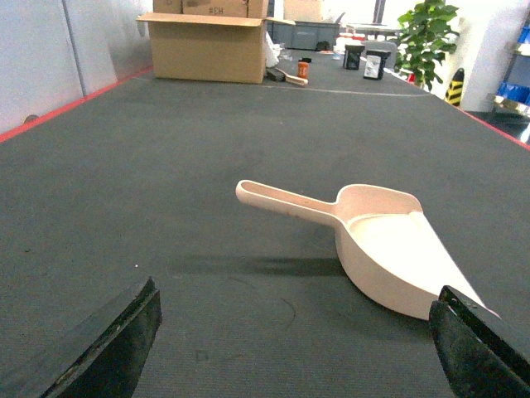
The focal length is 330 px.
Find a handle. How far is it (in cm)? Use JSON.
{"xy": [254, 194], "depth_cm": 37.4}
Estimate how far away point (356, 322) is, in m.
0.35
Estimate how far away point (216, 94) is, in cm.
123.6
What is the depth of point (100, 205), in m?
0.53
